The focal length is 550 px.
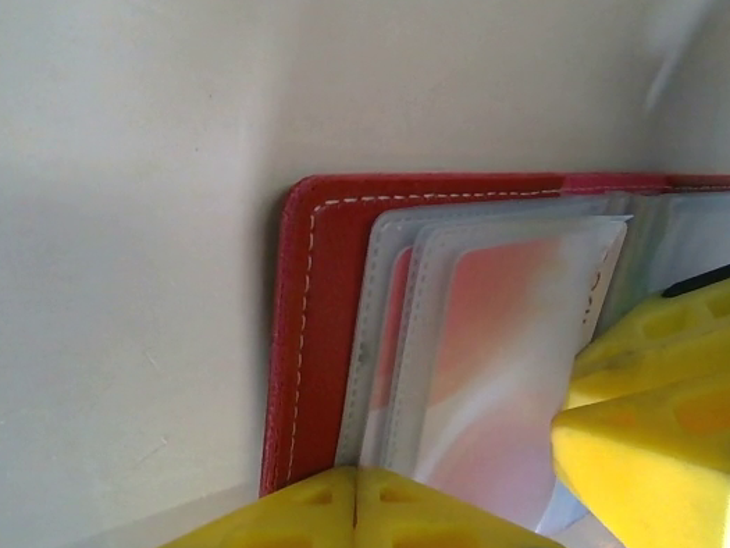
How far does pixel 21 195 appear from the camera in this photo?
2.10 inches

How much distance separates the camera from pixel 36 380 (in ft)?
0.198

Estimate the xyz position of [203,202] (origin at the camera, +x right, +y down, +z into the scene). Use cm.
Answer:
(-1.9, -0.9, 6.5)

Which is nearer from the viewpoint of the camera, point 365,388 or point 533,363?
point 365,388

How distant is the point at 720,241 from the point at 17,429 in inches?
6.62

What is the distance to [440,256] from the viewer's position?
0.271 ft

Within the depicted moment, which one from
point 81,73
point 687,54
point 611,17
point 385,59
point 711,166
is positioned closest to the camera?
point 81,73

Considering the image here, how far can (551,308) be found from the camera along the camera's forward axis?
106 millimetres

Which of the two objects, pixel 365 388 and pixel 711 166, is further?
pixel 711 166

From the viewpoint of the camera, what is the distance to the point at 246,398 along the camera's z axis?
0.080 m

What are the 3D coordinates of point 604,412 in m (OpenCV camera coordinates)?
(0.045, 0.026, 0.102)

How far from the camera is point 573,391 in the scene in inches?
4.75

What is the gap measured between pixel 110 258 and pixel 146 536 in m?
0.043

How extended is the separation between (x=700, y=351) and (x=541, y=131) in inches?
2.14

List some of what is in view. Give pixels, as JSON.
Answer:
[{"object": "clear sleeves", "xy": [381, 321]}]

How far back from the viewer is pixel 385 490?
8.1 centimetres

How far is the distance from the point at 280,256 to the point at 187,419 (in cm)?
2.6

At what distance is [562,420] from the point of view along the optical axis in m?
0.107
